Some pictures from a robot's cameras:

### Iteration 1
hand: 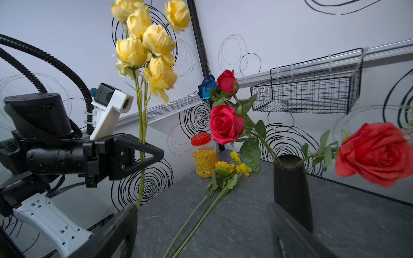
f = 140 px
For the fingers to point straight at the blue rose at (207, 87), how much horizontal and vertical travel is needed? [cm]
1.0 cm to the right, 0.9 cm up
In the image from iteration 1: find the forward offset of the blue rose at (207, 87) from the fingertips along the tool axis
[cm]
32.2 cm

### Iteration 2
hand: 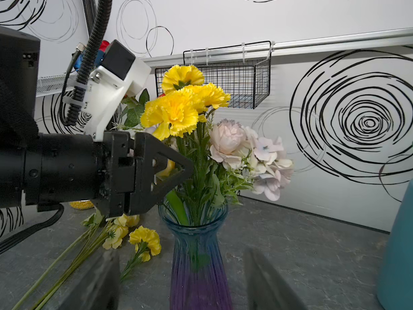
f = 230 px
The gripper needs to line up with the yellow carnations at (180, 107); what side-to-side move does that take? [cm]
0.3 cm to the left
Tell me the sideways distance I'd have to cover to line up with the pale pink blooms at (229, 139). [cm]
5.8 cm to the right
